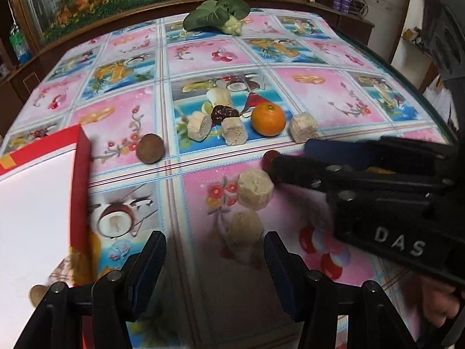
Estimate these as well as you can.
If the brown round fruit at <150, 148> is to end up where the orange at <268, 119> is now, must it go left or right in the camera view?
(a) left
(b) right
b

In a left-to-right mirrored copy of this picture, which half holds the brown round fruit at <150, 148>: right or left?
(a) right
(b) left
a

